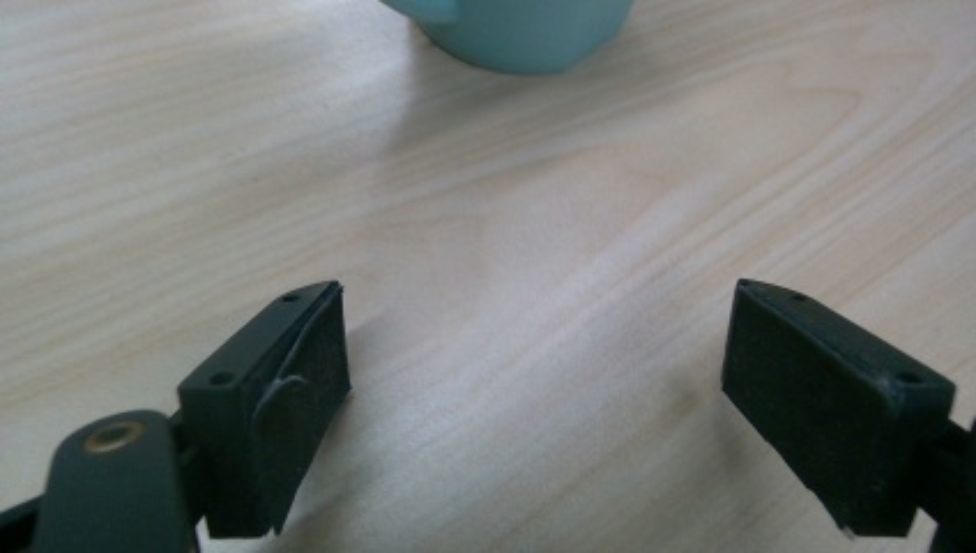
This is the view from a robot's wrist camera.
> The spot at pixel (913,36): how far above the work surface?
0.0 inches
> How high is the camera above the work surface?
4.1 inches
